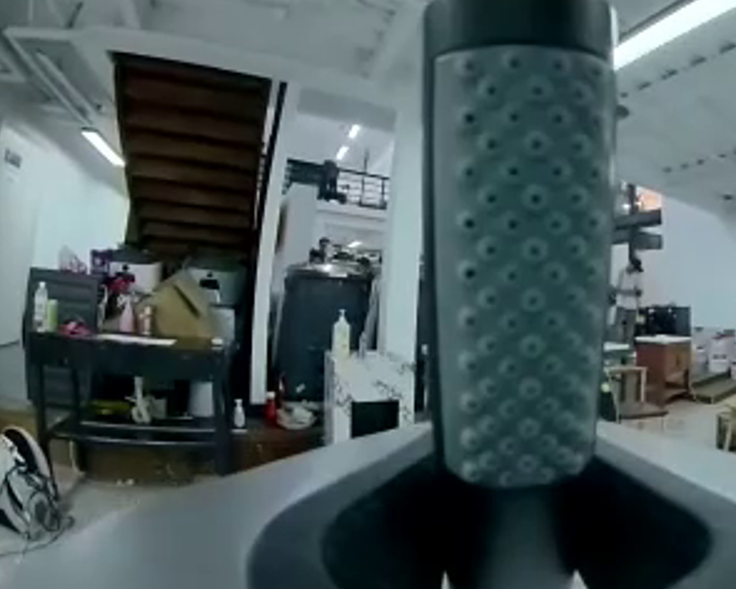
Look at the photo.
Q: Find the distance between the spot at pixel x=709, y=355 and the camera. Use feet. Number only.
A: 12.1
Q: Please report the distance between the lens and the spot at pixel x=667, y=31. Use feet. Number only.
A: 3.7
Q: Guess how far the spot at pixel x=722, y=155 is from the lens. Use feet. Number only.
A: 8.5
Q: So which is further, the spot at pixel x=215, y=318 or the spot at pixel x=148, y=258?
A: spot at pixel x=148, y=258
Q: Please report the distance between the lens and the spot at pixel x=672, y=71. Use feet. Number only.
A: 5.6
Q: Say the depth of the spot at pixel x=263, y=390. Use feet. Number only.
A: 8.5
